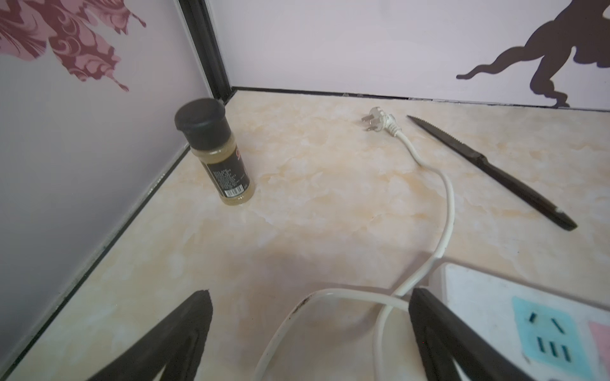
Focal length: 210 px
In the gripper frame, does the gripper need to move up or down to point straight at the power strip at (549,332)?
down

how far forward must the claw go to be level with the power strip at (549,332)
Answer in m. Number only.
0.018

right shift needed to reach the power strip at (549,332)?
Yes

